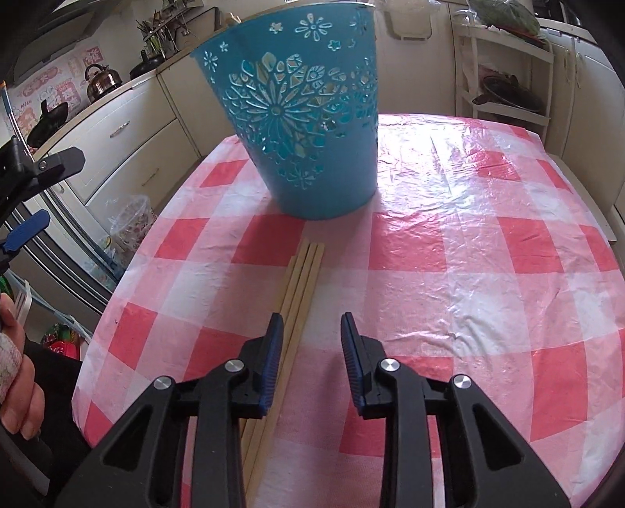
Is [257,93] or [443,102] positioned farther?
[443,102]

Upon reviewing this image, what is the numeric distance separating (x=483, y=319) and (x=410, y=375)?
82mm

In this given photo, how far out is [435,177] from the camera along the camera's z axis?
200 millimetres

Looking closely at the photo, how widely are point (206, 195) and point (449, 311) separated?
0.277 m

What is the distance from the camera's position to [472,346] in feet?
0.356

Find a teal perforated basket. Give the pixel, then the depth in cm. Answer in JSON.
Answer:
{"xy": [300, 117], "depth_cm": 12.2}

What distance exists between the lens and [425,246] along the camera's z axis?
15.8 cm

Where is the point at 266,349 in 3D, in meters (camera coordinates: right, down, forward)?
(-0.018, 0.035, 0.090)

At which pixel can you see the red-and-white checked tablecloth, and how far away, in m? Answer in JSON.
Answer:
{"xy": [469, 254], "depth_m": 0.145}

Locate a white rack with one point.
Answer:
(514, 113)

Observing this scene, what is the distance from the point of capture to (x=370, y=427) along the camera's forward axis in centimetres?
9.9

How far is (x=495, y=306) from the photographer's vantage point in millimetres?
117

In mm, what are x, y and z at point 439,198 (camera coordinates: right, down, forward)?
(110, -55, 183)

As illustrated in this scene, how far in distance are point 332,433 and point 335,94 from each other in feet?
0.603

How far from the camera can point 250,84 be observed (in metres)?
0.104

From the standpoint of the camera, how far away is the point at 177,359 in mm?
144

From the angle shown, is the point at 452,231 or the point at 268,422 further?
the point at 452,231

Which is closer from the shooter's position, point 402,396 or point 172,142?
point 402,396

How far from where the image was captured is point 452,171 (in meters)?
0.200

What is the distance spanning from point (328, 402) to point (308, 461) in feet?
0.119
